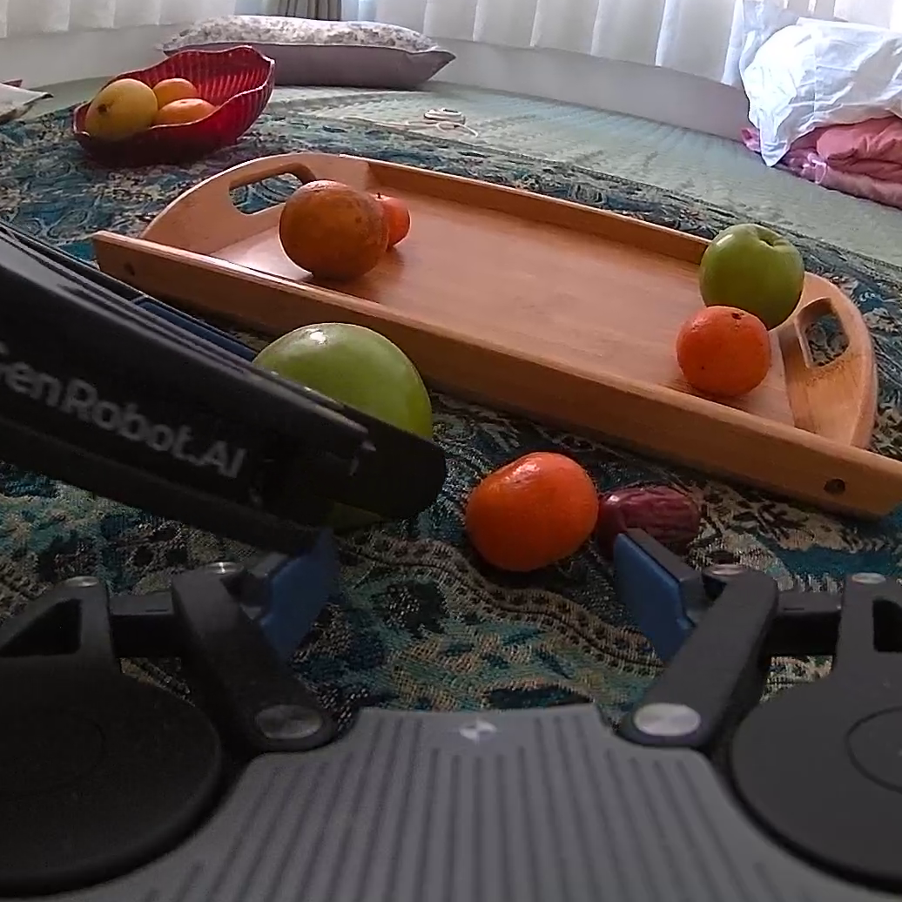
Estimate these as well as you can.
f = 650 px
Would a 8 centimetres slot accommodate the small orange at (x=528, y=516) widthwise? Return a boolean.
True
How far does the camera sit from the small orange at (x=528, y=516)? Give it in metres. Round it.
~0.16 metres.
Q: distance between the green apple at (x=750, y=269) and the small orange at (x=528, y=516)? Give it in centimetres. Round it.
~21 centimetres.
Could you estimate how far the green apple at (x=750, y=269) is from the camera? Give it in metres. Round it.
~0.31 metres.
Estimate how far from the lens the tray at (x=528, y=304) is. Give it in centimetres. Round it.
~32 centimetres.
